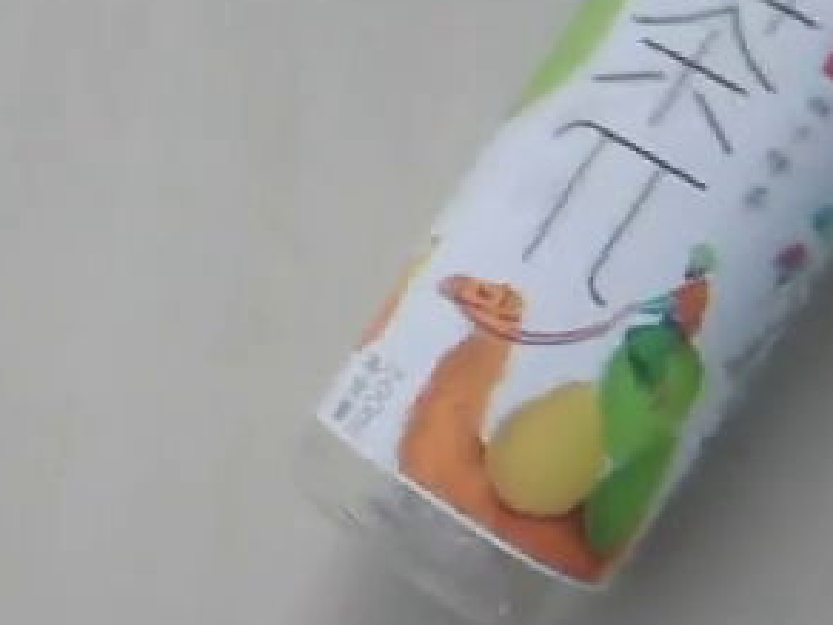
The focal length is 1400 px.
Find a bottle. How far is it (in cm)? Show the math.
Pixel: (731, 95)
Edges: (524, 97), (810, 285)
Apparent size = sqrt((810 - 524)^2 + (285 - 97)^2) = 342 px
Real size ≈ 5.8 cm
Depth = focal length * real size / apparent size = 1400 * 5.8 / 342 = 23.7 cm
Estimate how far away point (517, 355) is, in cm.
23.4
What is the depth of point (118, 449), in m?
0.331
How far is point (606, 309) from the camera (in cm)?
23.0
